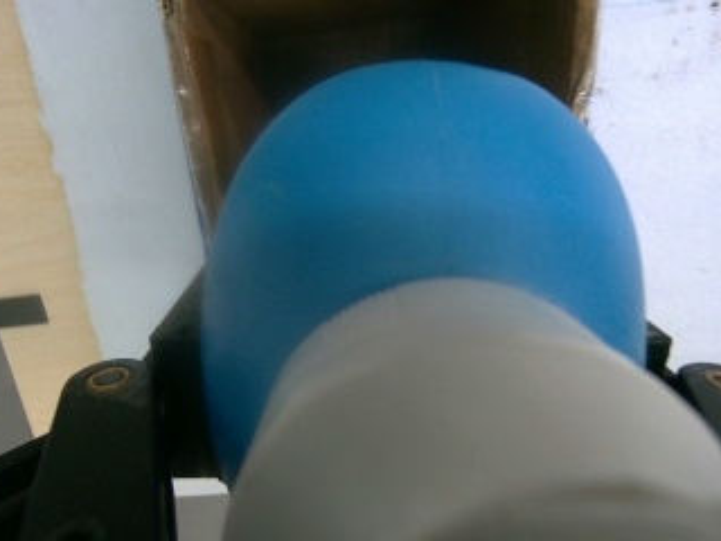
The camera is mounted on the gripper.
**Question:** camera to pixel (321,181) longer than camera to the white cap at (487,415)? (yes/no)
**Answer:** Yes

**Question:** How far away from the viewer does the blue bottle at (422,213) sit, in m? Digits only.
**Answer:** 0.07

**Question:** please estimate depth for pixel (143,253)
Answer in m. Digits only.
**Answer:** 0.30

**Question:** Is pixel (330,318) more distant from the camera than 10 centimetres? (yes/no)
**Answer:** No

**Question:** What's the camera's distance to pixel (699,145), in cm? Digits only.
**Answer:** 29

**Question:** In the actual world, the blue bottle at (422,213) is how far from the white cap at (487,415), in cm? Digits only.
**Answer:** 3

